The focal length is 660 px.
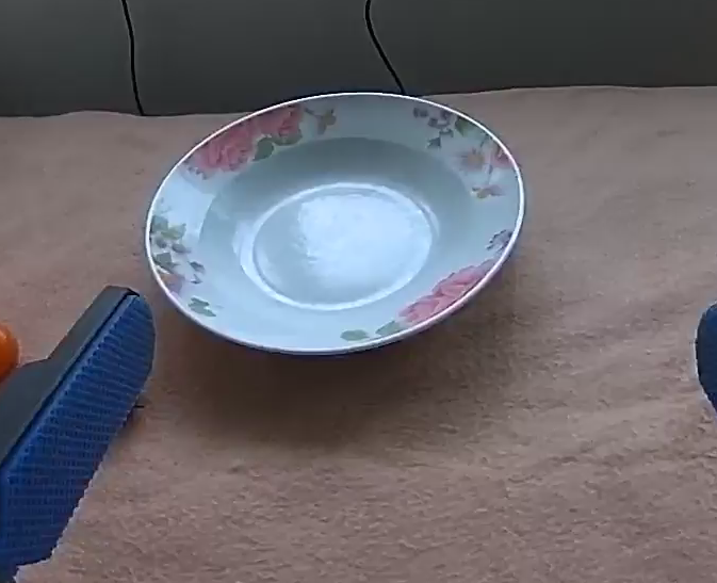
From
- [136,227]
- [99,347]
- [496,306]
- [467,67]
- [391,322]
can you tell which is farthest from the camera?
[467,67]

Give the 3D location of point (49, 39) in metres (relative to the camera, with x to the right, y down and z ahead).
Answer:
(-0.302, -0.220, 0.546)

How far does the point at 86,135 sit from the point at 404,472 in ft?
1.058

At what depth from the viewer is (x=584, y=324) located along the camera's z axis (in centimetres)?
27.4

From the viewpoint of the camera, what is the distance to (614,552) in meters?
0.202

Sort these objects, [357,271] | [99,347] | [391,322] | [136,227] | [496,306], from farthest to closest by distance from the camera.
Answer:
[136,227]
[357,271]
[496,306]
[391,322]
[99,347]

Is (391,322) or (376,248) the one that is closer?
(391,322)

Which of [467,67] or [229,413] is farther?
[467,67]

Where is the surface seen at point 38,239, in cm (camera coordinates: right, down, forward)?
(-18.6, -2.0, 35.2)

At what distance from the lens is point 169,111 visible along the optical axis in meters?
0.584

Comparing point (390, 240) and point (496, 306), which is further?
point (390, 240)

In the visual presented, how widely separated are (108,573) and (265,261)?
0.168 metres

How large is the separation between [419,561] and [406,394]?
7.3 centimetres

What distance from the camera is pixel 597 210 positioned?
0.321 m

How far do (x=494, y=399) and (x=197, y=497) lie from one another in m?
0.120

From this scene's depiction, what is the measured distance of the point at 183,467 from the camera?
0.814 feet

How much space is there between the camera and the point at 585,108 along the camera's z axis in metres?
0.383

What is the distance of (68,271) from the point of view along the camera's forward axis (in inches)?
13.13

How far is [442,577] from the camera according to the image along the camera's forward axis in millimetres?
207

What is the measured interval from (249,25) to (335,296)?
32.4cm

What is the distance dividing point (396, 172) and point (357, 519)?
0.189 metres

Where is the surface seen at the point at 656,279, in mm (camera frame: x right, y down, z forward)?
(137, 0, 283)

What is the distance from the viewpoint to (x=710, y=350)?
0.101m
